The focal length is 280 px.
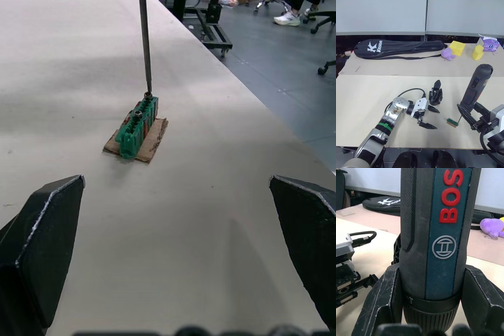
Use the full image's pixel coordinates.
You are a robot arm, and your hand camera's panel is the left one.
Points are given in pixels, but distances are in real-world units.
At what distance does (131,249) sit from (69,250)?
3.8cm

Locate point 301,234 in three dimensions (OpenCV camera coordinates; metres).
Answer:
(0.039, 0.019, 0.082)

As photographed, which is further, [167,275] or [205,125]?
[205,125]

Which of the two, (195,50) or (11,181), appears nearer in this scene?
(11,181)

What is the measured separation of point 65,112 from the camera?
7.38 inches

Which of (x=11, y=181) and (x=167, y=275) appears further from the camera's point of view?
(x=11, y=181)

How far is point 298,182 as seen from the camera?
91 millimetres

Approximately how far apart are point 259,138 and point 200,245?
0.094 meters

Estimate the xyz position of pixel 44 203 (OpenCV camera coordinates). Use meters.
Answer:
(-0.032, 0.009, 0.070)

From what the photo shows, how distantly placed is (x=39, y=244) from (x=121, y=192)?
79 millimetres

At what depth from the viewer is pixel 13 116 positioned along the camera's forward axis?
0.584 ft

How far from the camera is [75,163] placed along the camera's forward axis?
15.5 cm

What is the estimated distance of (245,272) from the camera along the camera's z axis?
0.114 m

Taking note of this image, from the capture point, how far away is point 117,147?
161 millimetres

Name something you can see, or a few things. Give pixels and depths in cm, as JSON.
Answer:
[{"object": "small green block", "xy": [137, 128], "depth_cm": 14.9}]

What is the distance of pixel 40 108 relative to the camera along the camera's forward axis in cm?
18.7

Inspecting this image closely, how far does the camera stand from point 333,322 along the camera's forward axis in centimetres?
6.9

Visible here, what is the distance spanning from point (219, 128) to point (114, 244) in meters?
0.111
